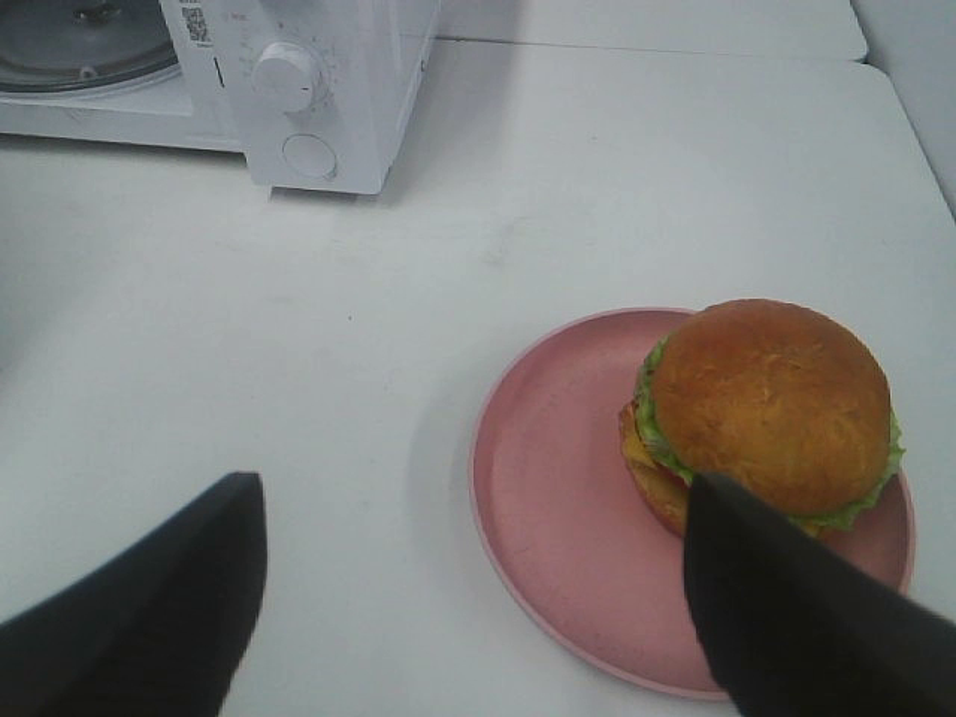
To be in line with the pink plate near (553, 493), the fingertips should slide 0.04 metres to the right.
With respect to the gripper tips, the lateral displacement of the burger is 0.12 metres to the right.
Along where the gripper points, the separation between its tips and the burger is 0.17 metres.
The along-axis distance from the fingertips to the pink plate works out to 0.23 metres.
